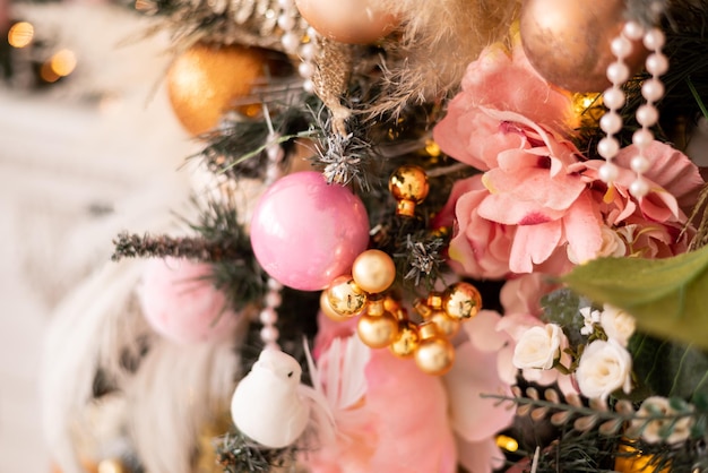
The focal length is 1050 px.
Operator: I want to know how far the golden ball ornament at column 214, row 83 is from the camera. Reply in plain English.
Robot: The picture puts the golden ball ornament at column 214, row 83 at a depth of 56.6 centimetres.
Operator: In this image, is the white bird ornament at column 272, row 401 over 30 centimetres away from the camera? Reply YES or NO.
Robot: YES.
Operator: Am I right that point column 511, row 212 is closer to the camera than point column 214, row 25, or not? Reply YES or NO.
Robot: YES.
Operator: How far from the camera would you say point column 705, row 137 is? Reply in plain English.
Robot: Along the camera's viewing axis, point column 705, row 137 is 51.7 centimetres out.
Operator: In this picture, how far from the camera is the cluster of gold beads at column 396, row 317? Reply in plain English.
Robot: The camera depth at the cluster of gold beads at column 396, row 317 is 52.9 centimetres.
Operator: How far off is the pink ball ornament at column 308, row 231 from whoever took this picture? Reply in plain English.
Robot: The pink ball ornament at column 308, row 231 appears at a camera distance of 49.1 centimetres.
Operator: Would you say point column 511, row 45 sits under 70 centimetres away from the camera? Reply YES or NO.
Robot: YES.
